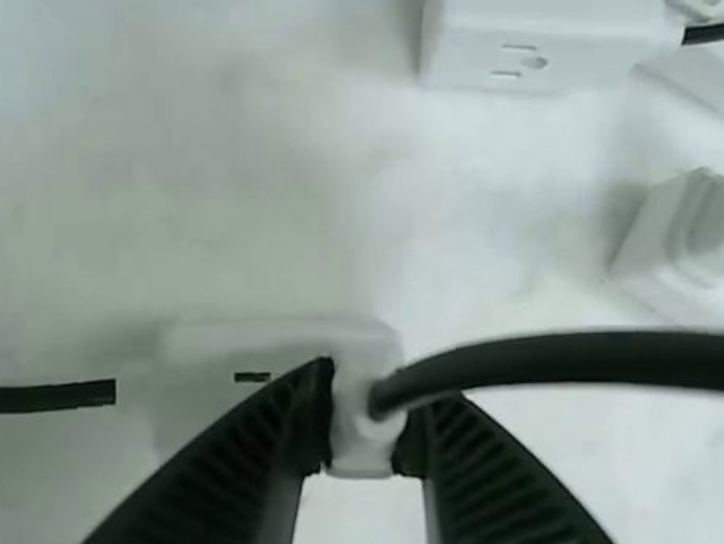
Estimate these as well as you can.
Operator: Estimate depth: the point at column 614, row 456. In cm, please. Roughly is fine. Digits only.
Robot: 16
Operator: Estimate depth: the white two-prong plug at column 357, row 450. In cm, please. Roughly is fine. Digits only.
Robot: 12
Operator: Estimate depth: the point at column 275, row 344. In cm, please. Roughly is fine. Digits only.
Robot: 15
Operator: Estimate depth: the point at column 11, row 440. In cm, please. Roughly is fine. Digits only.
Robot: 14
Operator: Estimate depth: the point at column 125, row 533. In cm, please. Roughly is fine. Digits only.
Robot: 9
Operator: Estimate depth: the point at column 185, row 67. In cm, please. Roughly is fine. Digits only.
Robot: 16
